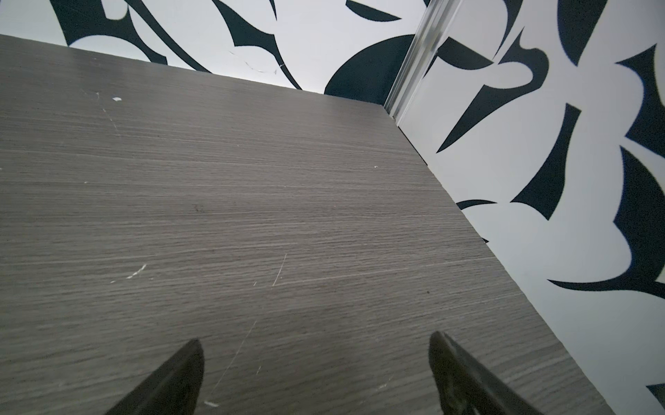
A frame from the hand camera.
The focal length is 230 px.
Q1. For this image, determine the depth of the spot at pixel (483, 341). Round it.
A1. The spot at pixel (483, 341) sits about 20cm away.

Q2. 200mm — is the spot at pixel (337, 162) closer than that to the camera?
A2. no

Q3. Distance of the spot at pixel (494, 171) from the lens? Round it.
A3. 34cm from the camera.

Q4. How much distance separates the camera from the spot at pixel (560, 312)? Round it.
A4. About 28cm.

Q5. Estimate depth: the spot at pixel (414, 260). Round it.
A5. The spot at pixel (414, 260) sits about 24cm away.

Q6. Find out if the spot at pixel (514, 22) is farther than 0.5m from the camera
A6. no

